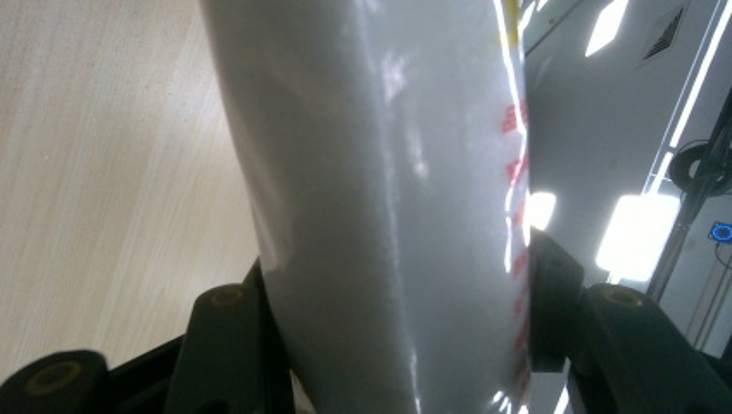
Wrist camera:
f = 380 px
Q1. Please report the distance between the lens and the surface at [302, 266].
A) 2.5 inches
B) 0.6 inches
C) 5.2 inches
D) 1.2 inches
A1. A

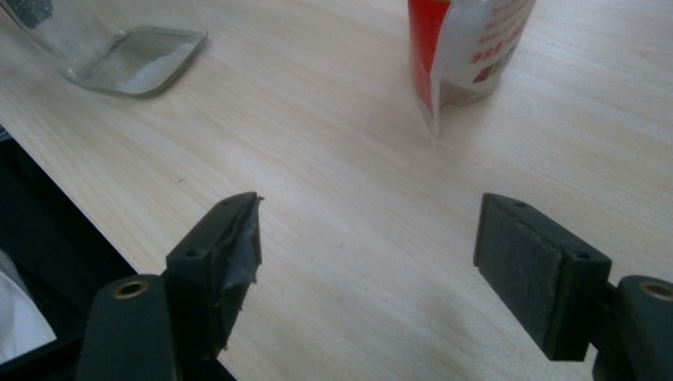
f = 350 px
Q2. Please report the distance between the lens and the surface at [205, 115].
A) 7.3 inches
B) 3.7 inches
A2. A

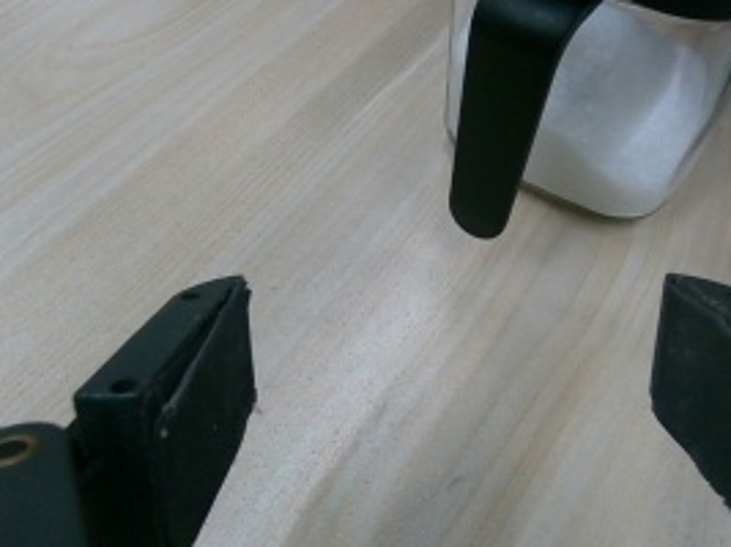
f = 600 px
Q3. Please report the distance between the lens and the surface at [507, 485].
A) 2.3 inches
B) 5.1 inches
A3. B

